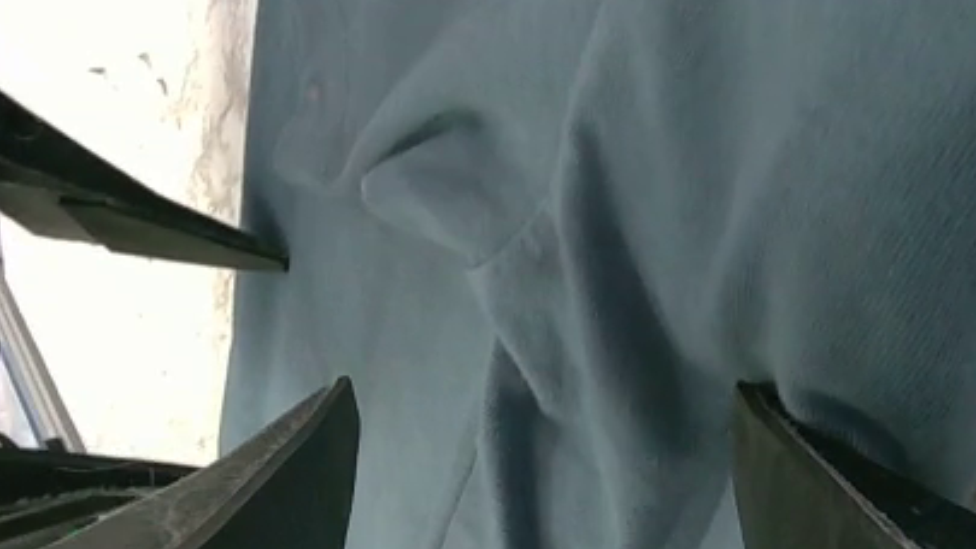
- What's the left-right separation from the fingertips to the cloth at (x=716, y=39)?
(A) left: 0.026 m (B) right: 0.026 m
- B
- how far do I still have to push forward to be even with the cloth at (x=716, y=39)
(A) 0.018 m (B) 0.035 m
- B
